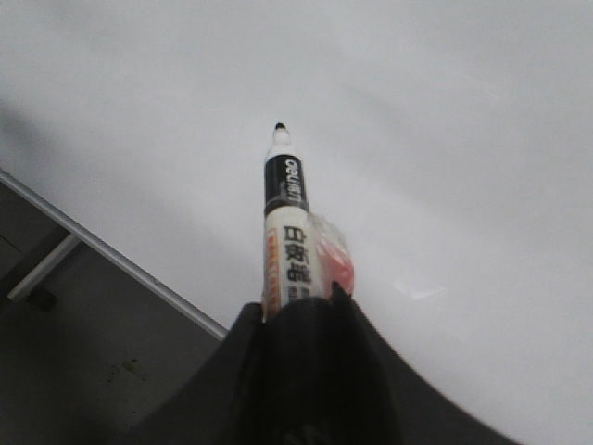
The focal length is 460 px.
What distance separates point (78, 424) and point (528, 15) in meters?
1.218

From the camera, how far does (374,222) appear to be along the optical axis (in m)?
0.316

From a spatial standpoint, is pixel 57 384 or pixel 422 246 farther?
pixel 57 384

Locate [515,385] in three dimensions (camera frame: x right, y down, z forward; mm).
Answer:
(146, 114, 302)

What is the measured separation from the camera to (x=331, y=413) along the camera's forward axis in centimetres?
6.7

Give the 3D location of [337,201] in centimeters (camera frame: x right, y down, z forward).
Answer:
(3.2, -0.7, 32.6)

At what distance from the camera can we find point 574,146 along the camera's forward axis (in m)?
0.240

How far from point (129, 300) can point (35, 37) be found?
0.927 m

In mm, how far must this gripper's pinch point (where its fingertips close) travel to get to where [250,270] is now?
283

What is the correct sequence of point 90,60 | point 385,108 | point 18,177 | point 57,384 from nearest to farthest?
1. point 385,108
2. point 90,60
3. point 18,177
4. point 57,384

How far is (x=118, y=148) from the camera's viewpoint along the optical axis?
430 mm

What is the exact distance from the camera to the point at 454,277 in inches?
11.74

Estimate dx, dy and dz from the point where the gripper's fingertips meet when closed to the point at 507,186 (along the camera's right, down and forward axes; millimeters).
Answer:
(119, -46, 147)

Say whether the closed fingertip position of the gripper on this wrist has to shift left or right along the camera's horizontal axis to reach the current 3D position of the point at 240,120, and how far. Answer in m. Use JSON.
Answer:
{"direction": "left", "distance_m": 0.043}

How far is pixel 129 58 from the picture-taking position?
0.382 metres

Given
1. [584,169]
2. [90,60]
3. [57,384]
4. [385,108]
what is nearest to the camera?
[584,169]

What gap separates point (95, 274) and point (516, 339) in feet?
4.011

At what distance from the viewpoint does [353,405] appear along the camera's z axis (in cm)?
7.0

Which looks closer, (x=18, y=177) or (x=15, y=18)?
(x=15, y=18)

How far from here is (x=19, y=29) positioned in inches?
17.47

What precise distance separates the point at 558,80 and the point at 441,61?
0.060 metres

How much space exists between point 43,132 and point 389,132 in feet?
1.247

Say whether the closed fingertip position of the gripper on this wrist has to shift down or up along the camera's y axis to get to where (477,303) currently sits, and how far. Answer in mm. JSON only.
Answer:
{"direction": "down", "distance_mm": 27}

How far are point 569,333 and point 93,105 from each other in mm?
418

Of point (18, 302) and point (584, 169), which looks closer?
point (584, 169)

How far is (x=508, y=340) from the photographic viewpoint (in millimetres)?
294

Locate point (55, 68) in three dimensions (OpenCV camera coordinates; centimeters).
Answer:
(-22.6, -13.6, 43.6)
